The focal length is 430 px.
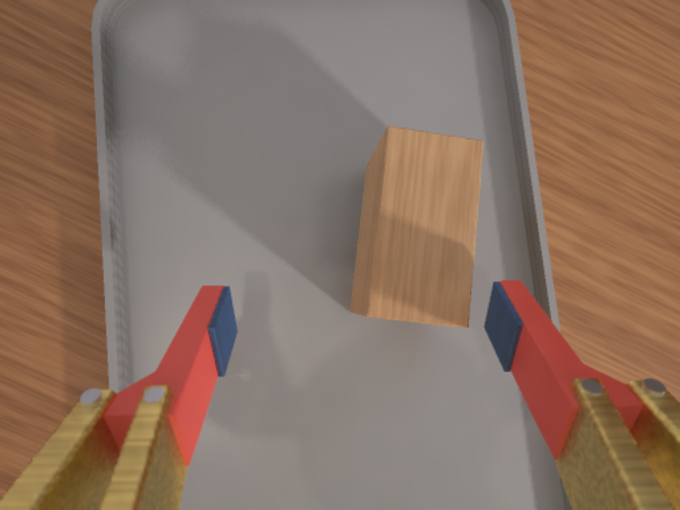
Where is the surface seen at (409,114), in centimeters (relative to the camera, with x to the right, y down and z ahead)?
(3.4, -6.9, 21.0)

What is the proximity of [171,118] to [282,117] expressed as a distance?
51 millimetres

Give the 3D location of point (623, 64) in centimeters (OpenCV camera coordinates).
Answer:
(15.3, -10.3, 22.9)

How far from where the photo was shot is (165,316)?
0.189m

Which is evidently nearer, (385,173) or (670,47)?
(385,173)

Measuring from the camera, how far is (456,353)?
0.658 ft

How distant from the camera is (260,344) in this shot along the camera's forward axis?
192 mm

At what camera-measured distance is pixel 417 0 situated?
21.7cm

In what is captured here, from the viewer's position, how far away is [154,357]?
0.611ft

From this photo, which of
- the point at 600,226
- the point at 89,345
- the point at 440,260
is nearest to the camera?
the point at 440,260

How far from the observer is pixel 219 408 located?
18.7cm

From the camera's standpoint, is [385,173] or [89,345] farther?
[89,345]

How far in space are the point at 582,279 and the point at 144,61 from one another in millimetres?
238

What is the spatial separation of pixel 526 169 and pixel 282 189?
117 millimetres

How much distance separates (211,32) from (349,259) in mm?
127

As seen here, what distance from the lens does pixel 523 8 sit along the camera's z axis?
226 mm

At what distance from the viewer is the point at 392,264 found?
15.1 centimetres
